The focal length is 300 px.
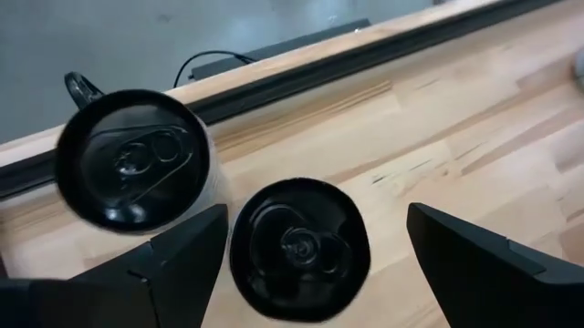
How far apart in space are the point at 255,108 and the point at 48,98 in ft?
3.79

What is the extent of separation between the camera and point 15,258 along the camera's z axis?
0.23 metres

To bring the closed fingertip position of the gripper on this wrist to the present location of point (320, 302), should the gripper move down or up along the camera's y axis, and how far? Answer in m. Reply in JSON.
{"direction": "down", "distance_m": 0.031}

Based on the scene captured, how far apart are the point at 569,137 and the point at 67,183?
457 millimetres

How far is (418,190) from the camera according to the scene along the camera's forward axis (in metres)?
0.29

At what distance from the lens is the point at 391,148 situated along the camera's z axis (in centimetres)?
29.5

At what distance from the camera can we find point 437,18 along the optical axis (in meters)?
0.32

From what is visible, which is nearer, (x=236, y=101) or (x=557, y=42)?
(x=236, y=101)

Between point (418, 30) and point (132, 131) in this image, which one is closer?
point (132, 131)

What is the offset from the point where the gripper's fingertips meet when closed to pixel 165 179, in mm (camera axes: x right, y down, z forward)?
(-58, -14, 1)

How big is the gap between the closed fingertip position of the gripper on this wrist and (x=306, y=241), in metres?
0.01

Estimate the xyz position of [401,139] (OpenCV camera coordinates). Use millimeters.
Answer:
(108, -27, 298)

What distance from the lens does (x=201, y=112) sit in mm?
262

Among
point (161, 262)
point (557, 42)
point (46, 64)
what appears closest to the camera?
point (161, 262)

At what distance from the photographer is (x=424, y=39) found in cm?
31.5

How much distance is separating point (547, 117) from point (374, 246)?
0.842 ft

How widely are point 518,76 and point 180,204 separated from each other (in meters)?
0.39

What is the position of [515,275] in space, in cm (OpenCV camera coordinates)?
(4.7, 2.3, 6.2)

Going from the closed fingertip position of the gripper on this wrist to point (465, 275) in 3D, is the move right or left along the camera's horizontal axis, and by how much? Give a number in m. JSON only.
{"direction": "right", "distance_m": 0.035}

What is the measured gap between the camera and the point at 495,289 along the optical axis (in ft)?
0.22

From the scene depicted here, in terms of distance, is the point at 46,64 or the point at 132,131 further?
the point at 46,64

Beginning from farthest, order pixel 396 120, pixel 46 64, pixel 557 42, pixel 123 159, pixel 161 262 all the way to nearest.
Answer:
pixel 46 64 > pixel 557 42 > pixel 396 120 > pixel 123 159 > pixel 161 262

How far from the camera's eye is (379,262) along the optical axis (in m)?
0.27

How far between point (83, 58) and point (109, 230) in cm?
129.1

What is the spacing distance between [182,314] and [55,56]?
1.39 m

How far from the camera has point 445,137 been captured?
0.31 m

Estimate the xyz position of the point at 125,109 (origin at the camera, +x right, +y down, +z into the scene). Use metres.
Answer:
(-0.064, -0.022, 0.112)
